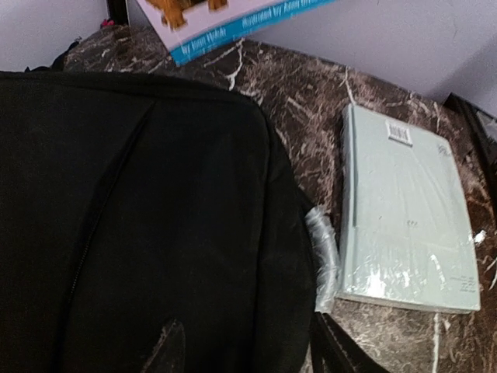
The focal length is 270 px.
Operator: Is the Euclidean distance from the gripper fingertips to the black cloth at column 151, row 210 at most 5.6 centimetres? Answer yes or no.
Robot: No
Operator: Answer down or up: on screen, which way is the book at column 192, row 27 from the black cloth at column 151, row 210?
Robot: Up
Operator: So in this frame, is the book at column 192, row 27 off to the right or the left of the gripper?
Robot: Left
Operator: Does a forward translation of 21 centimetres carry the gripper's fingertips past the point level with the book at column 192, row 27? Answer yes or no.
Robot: Yes
